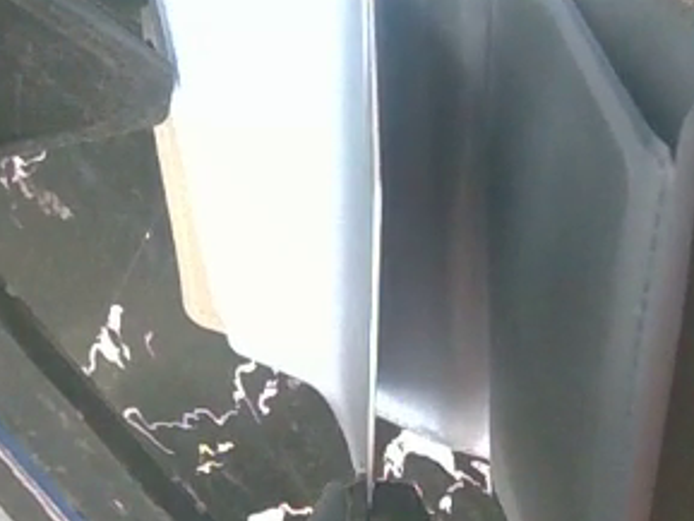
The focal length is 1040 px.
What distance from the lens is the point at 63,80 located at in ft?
0.535

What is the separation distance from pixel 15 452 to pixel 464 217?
0.941 feet

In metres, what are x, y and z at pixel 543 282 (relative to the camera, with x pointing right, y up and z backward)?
(0.024, -0.003, -0.126)

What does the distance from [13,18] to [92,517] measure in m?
0.258

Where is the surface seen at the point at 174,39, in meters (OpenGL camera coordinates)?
(-0.028, 0.035, -0.174)

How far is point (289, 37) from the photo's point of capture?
0.156m

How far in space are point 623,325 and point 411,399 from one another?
0.071 metres

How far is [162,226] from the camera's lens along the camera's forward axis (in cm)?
23.2

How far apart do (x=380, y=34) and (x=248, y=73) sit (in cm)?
3.4

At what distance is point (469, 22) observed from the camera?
13.4 cm

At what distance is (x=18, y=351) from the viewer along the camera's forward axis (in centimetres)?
33.8

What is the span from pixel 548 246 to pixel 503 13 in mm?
29

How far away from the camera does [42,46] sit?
0.156 meters

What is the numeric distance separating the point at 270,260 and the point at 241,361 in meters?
0.059

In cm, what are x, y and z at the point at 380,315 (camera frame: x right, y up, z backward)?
(0.5, -0.9, -15.9)

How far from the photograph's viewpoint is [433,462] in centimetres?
20.8

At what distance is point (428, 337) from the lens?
160mm

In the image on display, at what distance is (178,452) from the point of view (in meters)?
0.287
